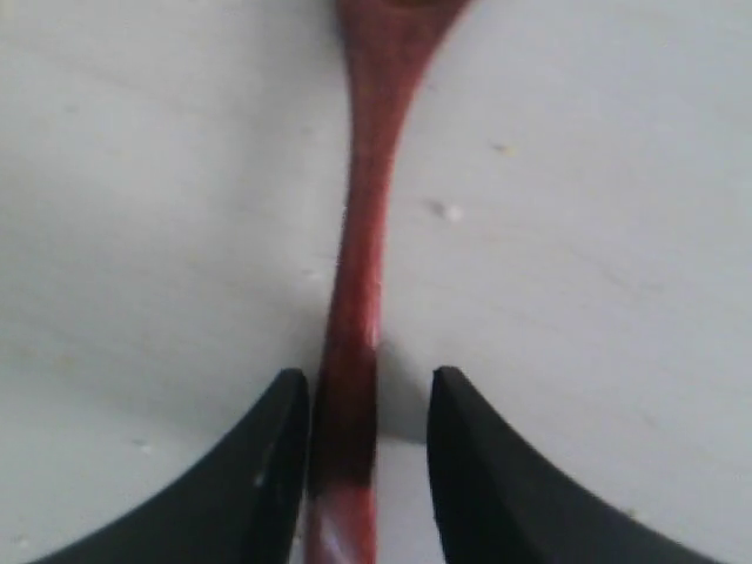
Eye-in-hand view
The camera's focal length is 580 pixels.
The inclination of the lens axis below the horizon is 86 deg.
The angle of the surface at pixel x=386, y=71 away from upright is 83 deg.
